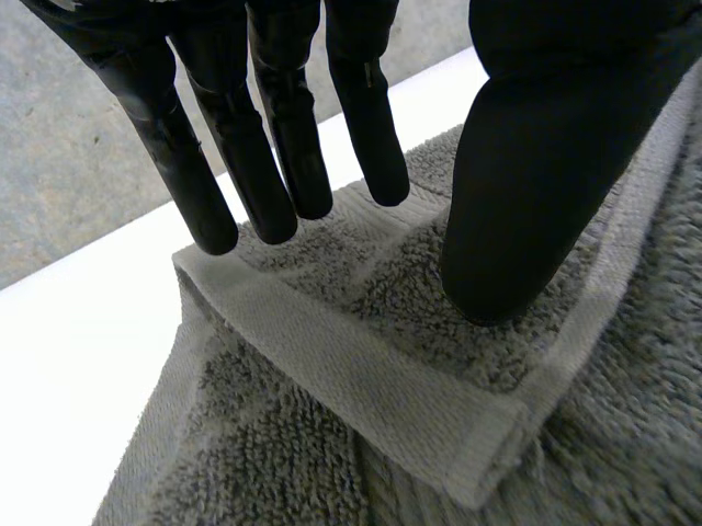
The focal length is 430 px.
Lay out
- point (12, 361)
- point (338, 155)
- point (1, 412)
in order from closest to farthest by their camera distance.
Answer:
1. point (1, 412)
2. point (12, 361)
3. point (338, 155)

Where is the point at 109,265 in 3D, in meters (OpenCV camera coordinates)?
(-0.235, -0.001, 0.414)

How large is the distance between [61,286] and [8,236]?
0.139m

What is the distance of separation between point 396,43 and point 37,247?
1.760 ft

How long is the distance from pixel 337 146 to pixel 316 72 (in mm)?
171

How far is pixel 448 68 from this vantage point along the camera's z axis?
23.27 inches

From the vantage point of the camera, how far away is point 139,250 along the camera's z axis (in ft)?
1.380

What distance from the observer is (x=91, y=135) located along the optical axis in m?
0.490

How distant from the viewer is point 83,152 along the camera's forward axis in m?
0.492

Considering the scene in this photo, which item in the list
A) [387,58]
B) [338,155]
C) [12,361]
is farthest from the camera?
[387,58]

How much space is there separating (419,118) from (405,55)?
0.242 m

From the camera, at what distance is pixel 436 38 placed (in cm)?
63.9

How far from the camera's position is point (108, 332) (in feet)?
0.977

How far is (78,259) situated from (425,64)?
21.02 inches

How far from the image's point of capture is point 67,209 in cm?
50.0

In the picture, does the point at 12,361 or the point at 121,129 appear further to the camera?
the point at 121,129

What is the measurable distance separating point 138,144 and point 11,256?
0.633ft

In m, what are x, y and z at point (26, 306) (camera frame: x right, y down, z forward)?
(-0.306, 0.037, 0.402)

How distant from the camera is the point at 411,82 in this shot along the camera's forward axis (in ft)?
1.954

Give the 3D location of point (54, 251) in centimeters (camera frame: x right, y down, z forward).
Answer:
(-35.2, -1.8, 50.5)

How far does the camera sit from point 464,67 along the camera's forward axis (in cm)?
56.3

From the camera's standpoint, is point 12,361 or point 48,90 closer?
point 12,361
